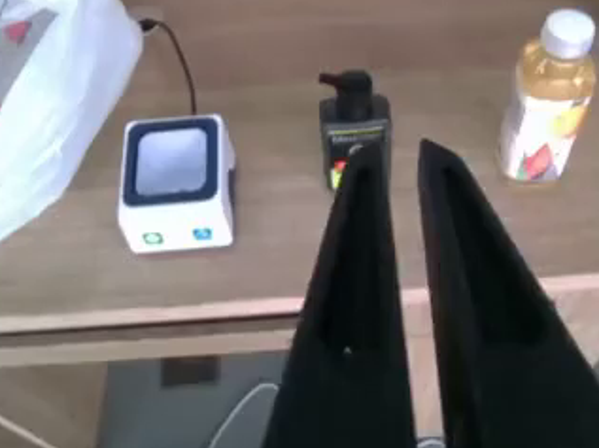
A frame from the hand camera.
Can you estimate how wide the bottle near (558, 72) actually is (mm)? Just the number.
60
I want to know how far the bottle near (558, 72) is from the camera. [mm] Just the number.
499
